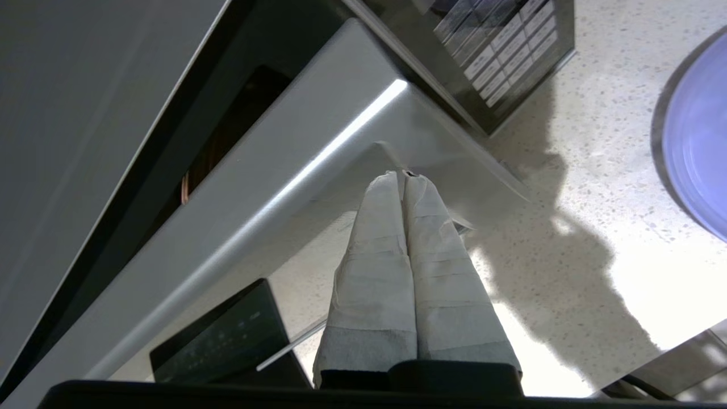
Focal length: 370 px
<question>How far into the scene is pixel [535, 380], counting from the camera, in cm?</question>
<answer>I'd estimate 33 cm.</answer>
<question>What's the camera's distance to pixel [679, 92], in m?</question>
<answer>The depth is 0.28 m.</answer>
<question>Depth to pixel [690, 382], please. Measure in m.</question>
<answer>0.90 m.</answer>
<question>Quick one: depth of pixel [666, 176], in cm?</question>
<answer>29 cm.</answer>
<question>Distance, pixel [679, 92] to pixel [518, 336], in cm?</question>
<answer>It comes to 24 cm.</answer>
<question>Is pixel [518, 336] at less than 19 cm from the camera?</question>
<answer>no</answer>
